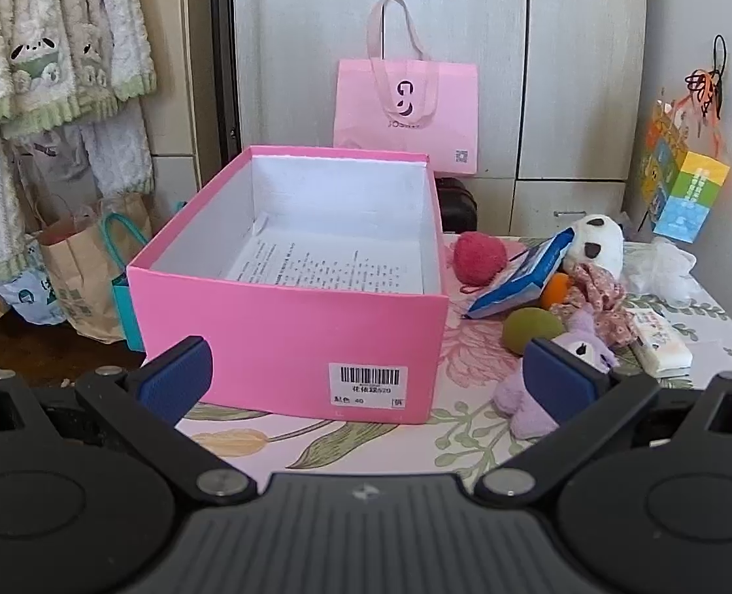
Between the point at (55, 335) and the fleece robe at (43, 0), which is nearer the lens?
fleece robe at (43, 0)
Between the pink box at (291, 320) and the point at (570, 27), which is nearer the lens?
pink box at (291, 320)
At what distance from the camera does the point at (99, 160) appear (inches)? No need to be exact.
45
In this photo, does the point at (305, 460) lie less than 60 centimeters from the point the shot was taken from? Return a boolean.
true
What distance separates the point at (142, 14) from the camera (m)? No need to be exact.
0.95
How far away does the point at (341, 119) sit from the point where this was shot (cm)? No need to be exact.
99
